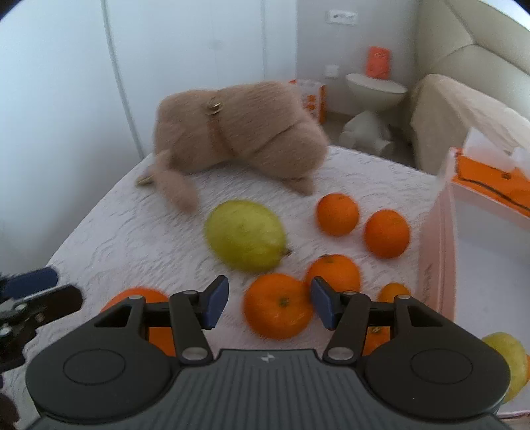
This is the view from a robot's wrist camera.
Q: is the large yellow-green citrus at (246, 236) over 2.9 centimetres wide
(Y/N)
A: Y
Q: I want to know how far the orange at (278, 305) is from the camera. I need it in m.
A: The depth of the orange at (278, 305) is 0.151 metres.
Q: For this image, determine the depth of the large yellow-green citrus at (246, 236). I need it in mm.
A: Measured from the camera, the large yellow-green citrus at (246, 236) is 177 millimetres away.
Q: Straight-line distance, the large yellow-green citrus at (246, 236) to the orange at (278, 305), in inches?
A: The Euclidean distance from the large yellow-green citrus at (246, 236) to the orange at (278, 305) measures 2.2 inches.
